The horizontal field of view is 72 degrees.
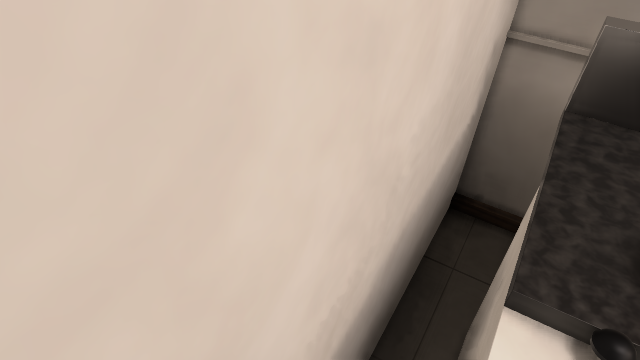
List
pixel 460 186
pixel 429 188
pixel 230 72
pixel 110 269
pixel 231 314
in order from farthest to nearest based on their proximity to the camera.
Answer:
pixel 460 186 > pixel 429 188 > pixel 231 314 > pixel 230 72 > pixel 110 269

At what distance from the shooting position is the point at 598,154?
1.33 meters

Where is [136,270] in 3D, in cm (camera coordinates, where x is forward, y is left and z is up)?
(30.9, 12.9, -6.3)

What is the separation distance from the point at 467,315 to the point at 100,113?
1929 millimetres

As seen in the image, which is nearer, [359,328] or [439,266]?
[359,328]

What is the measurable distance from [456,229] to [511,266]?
116.6 cm

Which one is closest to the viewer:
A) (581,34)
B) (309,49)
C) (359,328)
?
(309,49)

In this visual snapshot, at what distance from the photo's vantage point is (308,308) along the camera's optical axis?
2.367 ft

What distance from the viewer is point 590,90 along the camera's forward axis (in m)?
1.45

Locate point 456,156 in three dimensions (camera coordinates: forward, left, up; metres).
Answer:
(1.831, -0.567, 0.098)

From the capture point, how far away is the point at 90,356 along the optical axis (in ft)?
0.98

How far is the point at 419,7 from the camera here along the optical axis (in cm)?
65.8

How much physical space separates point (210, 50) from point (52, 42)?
4.25 inches

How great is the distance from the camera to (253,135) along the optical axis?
0.38m

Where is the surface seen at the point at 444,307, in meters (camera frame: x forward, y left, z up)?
(1.925, -0.544, -0.557)

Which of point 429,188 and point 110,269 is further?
point 429,188

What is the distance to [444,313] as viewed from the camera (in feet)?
6.24

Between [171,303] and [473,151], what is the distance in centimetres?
208.8

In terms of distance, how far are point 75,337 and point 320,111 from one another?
310mm

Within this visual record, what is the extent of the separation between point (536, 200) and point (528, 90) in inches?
35.79

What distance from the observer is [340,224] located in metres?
0.71

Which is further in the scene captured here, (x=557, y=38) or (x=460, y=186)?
(x=460, y=186)

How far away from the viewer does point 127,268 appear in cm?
30.0
